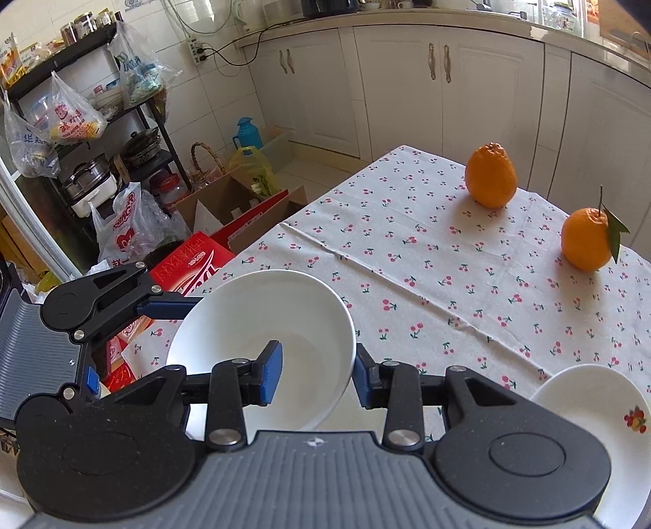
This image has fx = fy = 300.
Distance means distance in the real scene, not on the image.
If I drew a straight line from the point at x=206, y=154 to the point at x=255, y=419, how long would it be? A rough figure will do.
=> Approximately 175 cm.
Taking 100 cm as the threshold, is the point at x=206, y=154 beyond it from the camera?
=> yes
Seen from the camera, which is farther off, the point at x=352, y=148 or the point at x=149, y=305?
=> The point at x=352, y=148, by depth.
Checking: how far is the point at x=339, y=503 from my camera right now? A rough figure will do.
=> The depth is 4 cm.
